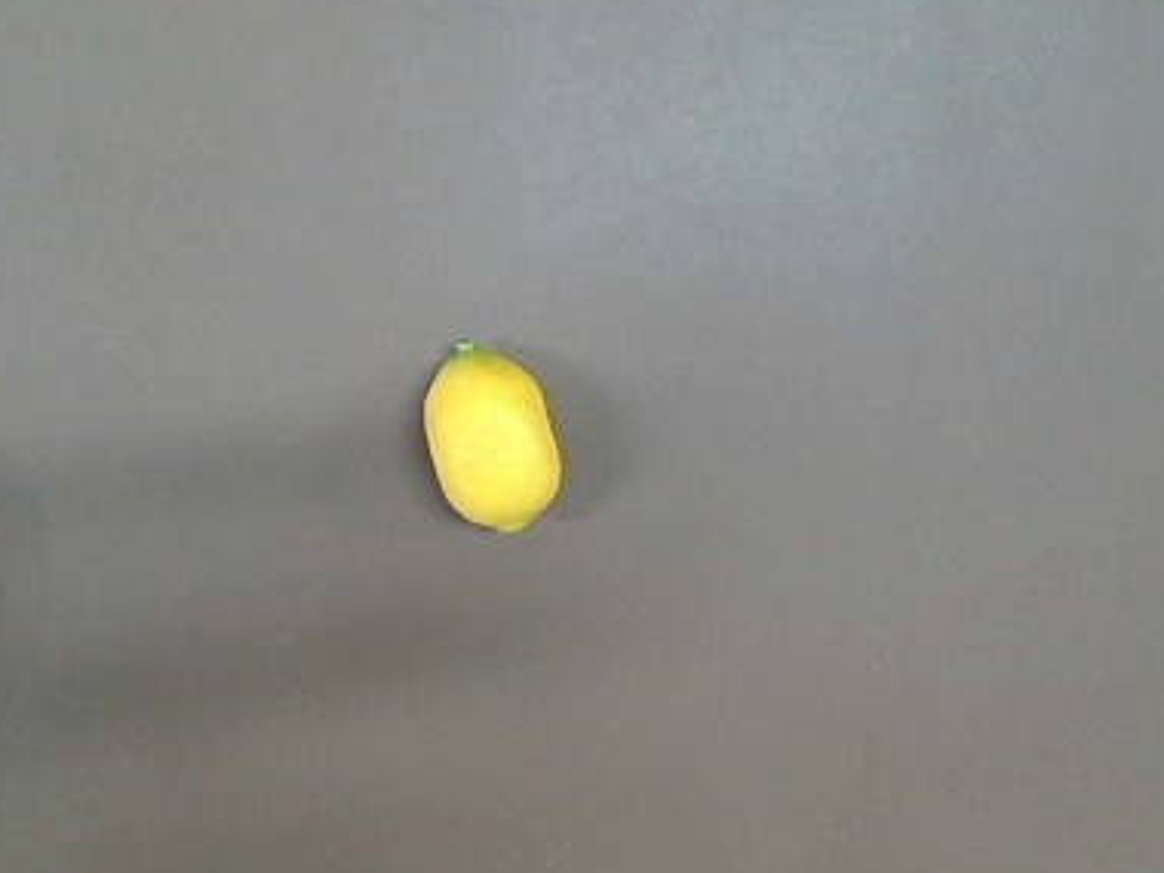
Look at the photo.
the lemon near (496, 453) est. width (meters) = 0.06
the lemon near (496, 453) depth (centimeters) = 55
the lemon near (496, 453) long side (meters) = 0.09
